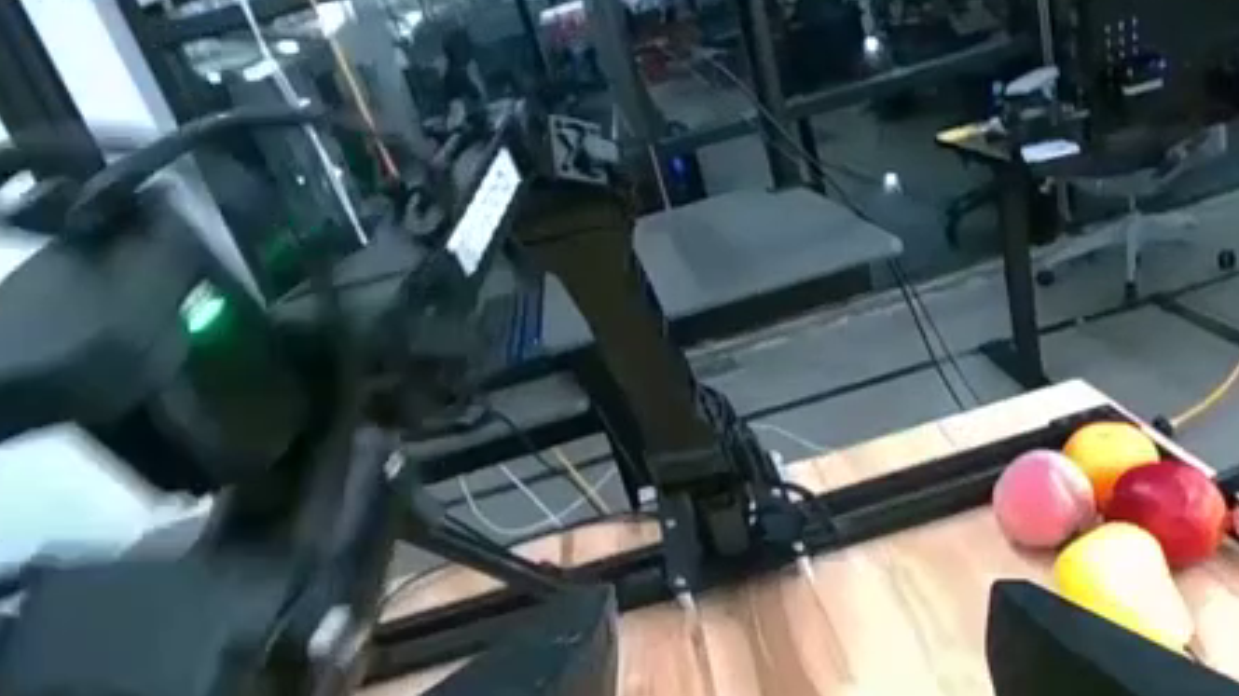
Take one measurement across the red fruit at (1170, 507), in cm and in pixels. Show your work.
Real span ≈ 7.7 cm
Edge pixels: (1125, 474), (1217, 542)
Span in pixels = √((1217 - 1125)² + (542 - 474)²) = 114 px
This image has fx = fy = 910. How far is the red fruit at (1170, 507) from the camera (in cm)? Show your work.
Distance from the camera = focal length × real span / span in pixels = 910 × 7.7 / 114 = 61.5 cm
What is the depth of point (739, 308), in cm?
111.4
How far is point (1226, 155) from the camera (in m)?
3.666
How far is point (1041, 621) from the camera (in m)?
0.091
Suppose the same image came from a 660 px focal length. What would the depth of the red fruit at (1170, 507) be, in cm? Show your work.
Distance from the camera = focal length × real span / span in pixels = 660 × 7.7 / 114 = 44.6 cm
